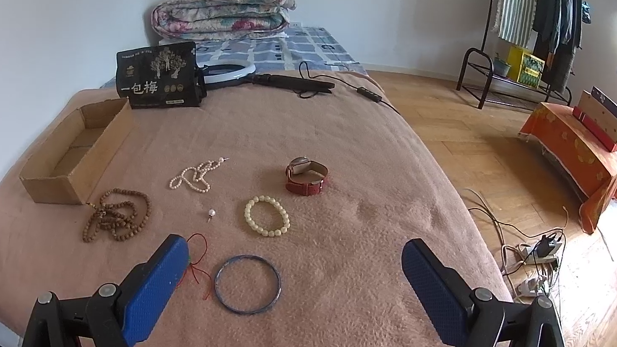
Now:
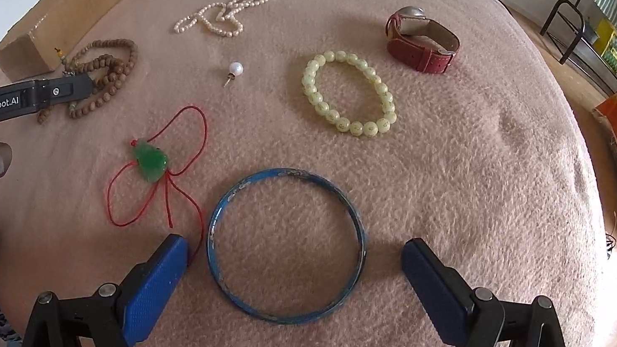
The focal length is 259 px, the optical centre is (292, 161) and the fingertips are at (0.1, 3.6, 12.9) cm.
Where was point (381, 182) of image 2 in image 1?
[285, 253]
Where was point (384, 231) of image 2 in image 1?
[288, 272]
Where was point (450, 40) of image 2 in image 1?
[323, 170]
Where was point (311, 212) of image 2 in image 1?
[256, 270]
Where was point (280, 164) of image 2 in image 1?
[240, 253]
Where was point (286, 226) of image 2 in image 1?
[246, 277]
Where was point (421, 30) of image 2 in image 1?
[307, 168]
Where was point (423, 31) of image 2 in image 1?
[308, 168]
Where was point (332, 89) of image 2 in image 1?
[259, 217]
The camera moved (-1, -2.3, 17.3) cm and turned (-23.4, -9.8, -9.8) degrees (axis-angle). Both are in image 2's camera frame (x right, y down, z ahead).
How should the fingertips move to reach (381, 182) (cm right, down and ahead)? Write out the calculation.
Same point in image 1: (285, 253)
Lens distortion: too large to triangulate
Depth by eye: about 12.1 cm
Right of the camera: about 4.4 cm
Down from the camera: about 1.0 cm
From the fingertips = (right, down, depth) - fingertips = (4.4, 1.0, 12.1) - (0.1, 3.6, 12.9) = (4.3, -2.6, -0.8) cm
Between the fingers? no
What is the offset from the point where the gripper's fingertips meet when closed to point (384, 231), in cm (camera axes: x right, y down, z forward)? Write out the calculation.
Same point in image 1: (288, 272)
Lens distortion: too large to triangulate
Depth by eye: about 11.0 cm
Right of the camera: about 4.2 cm
Down from the camera: about 3.2 cm
From the fingertips = (right, down, depth) - fingertips = (4.2, 3.2, 11.0) - (0.1, 3.6, 12.9) = (4.1, -0.4, -1.9) cm
Between the fingers? maybe
